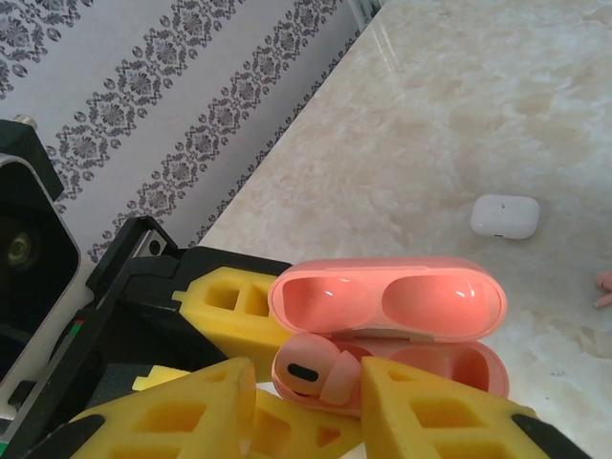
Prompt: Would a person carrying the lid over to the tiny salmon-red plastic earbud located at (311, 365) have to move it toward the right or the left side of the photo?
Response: left

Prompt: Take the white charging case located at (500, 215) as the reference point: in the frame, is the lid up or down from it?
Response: down

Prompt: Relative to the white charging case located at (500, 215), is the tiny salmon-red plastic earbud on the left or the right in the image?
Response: left

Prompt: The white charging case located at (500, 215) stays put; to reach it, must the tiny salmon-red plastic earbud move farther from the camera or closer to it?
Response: farther

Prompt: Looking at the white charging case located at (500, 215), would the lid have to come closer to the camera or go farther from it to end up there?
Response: farther

